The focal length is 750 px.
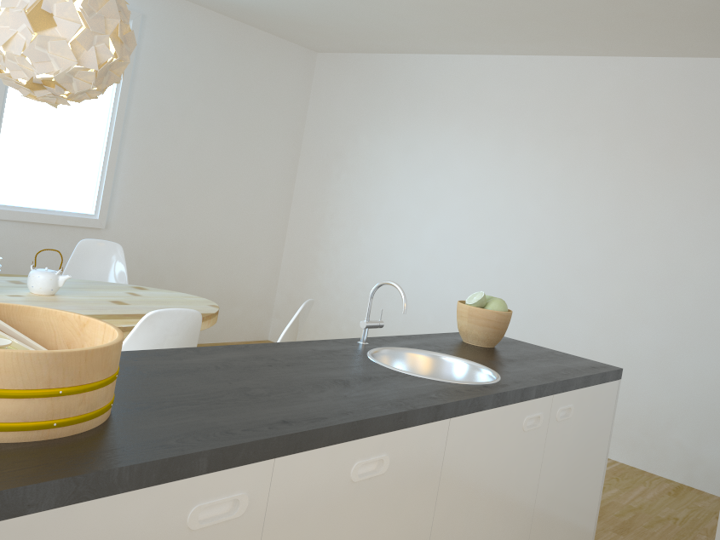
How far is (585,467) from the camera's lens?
266 centimetres

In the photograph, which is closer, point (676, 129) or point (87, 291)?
point (87, 291)

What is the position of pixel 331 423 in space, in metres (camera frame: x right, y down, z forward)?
(-0.06, 0.30, 1.52)

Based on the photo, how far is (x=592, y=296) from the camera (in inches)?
204

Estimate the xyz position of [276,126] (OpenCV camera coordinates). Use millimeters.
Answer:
(-743, -1276, 6647)

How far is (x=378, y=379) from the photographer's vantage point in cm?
197

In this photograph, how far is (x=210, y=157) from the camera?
20.2 feet

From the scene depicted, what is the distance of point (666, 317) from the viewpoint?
15.9ft

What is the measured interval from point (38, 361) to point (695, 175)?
4522mm

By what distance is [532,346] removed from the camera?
9.77 feet

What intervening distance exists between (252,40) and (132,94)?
49.2 inches

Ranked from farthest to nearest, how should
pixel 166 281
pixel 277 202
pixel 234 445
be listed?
1. pixel 277 202
2. pixel 166 281
3. pixel 234 445

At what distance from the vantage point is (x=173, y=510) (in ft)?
4.06

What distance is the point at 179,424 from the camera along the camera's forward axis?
4.50ft

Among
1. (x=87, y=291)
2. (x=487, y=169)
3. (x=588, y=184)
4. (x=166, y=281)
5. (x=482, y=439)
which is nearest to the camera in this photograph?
(x=482, y=439)

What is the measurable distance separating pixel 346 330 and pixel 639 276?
2548 mm

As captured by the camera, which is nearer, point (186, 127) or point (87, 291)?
point (87, 291)

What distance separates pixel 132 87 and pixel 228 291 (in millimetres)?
1960

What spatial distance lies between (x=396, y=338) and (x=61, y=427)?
1534mm

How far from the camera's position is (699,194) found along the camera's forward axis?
474 cm

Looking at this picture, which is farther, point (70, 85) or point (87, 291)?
point (87, 291)

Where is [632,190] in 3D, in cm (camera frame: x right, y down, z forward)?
(184, -54, 501)

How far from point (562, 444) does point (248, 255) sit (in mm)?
4589
